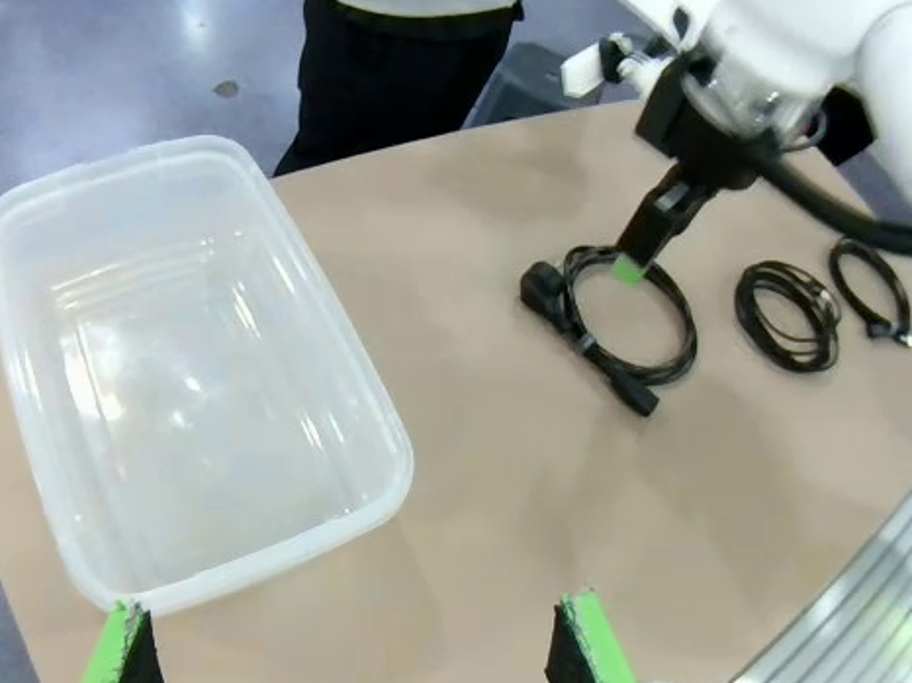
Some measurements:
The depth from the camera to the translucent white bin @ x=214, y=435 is 0.516 m.
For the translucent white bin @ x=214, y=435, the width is 0.213 m.
